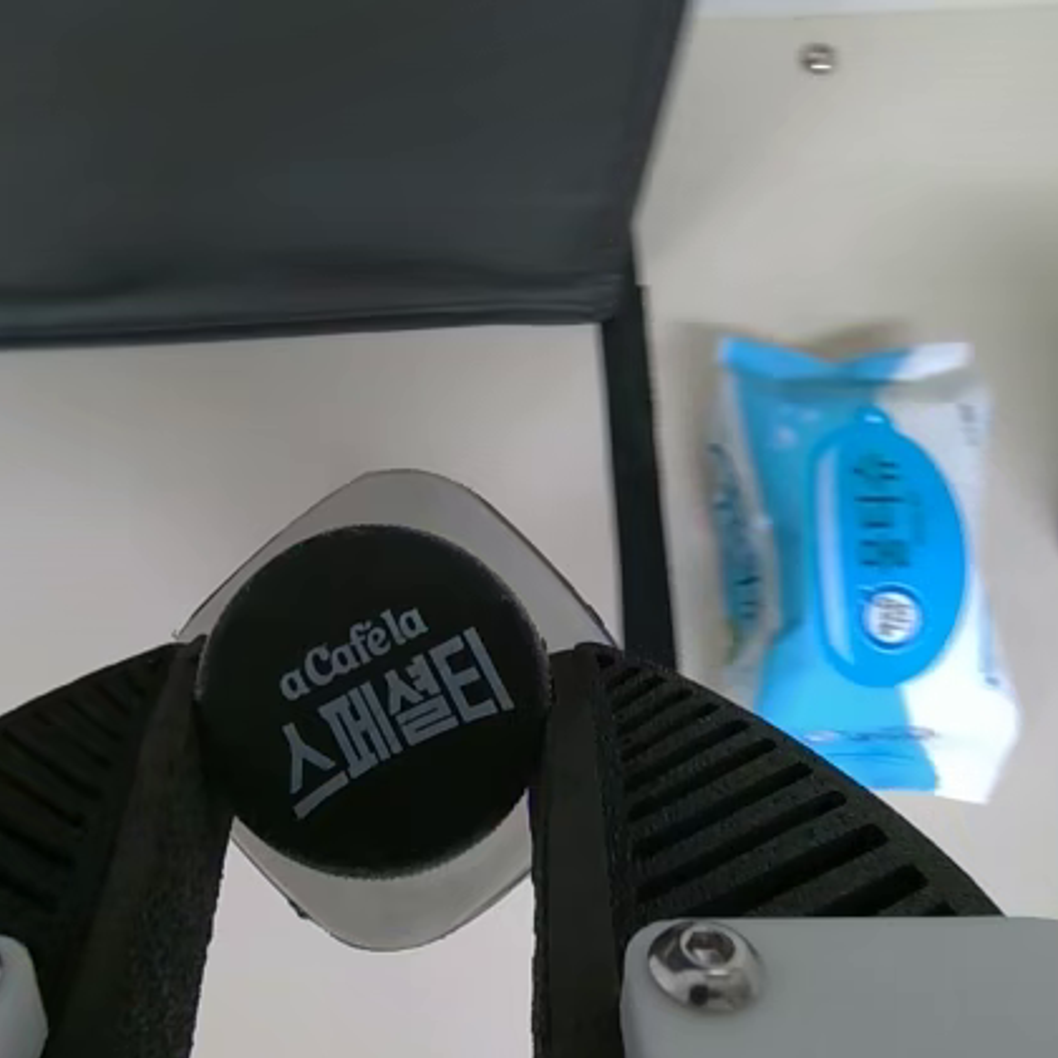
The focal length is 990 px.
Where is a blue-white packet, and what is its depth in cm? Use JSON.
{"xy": [850, 459], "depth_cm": 29.7}
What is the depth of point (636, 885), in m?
0.080
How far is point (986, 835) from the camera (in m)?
0.331
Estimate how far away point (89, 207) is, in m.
0.297
